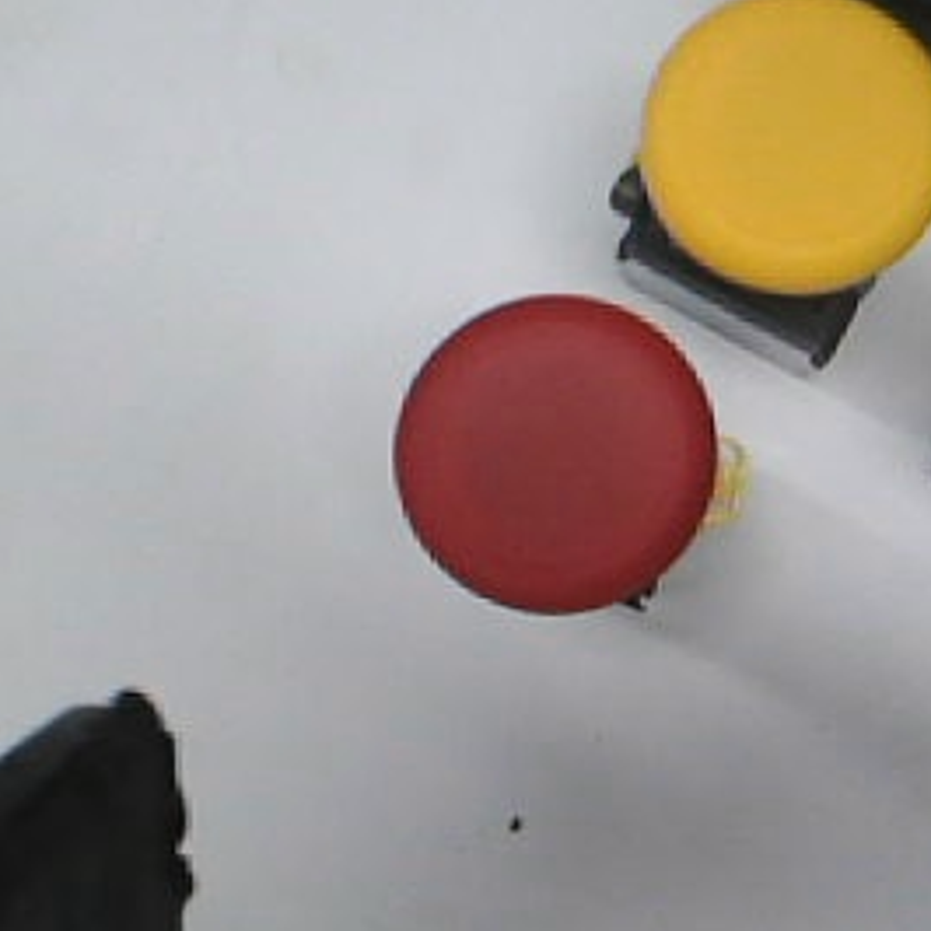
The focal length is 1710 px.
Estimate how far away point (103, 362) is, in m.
0.276
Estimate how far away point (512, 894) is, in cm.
26.8
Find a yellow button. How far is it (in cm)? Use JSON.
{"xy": [796, 148], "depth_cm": 20.6}
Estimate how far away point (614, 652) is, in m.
0.273
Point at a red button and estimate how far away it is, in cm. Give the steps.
Pixel: (554, 435)
Edges: (397, 455), (715, 455)
Size in the image = 715 - 397 = 318 px
Real size ≈ 3.8 cm
Distance = focal length * real size / size in the image = 1710 * 3.8 / 318 = 20.4 cm
